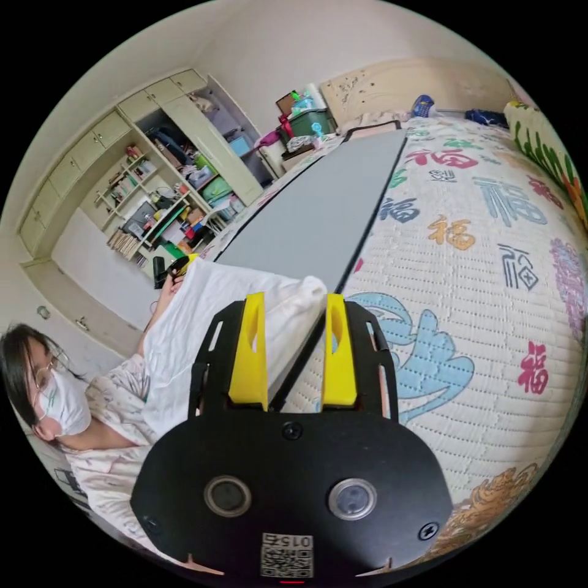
**Question:** Of the point at column 305, row 193 and the point at column 436, row 309, which one is farther from the camera?
**Answer:** the point at column 305, row 193

**Question:** How far does the point at column 444, row 241 lie from the point of view of this shot?
**Answer:** about 223 millimetres

**Question:** How far away does the point at column 367, row 304 sit from the point where this was shot?
**Answer:** about 252 millimetres

